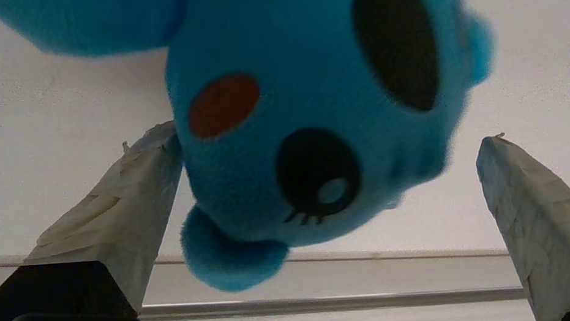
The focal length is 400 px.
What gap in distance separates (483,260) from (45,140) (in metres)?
0.27

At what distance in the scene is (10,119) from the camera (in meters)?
0.18

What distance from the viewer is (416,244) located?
0.25m

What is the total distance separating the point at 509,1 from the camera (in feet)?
0.79

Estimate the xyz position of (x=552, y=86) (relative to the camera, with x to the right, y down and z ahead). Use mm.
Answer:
(178, -49, 256)

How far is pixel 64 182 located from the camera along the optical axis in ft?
0.63

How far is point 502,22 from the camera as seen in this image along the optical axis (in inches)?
9.46

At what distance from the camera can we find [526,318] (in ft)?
0.91

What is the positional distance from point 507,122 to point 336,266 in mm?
144

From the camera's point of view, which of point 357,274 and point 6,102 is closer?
point 6,102

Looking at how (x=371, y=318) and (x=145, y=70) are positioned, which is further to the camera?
(x=371, y=318)

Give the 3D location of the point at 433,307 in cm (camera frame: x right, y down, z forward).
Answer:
(9.8, 9.7, 25.9)

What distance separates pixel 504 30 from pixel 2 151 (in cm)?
28.2

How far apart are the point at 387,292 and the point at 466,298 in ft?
0.20

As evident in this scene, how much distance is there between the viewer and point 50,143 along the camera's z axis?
18.9cm

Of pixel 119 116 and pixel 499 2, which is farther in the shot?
pixel 499 2

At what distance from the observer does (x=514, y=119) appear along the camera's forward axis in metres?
0.25

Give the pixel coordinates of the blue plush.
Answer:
(299, 90)
